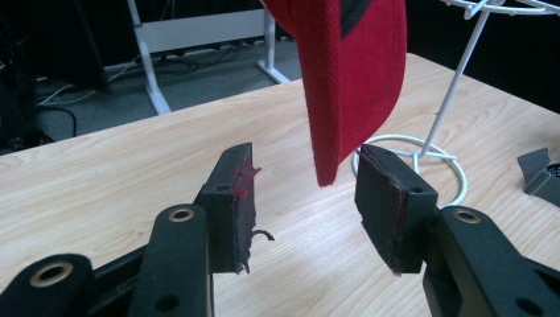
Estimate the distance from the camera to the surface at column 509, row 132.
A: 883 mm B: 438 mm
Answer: B
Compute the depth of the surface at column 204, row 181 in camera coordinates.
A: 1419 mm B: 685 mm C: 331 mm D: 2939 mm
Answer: C
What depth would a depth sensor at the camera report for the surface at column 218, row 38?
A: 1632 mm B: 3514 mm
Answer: A
